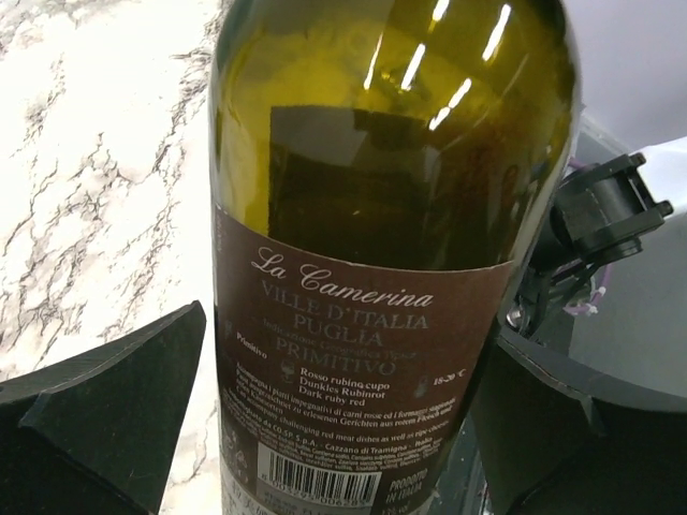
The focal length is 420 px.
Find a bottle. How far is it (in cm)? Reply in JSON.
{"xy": [392, 138], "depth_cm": 6.0}
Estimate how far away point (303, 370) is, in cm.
8.0
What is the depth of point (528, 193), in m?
0.072
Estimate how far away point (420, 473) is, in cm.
10.0
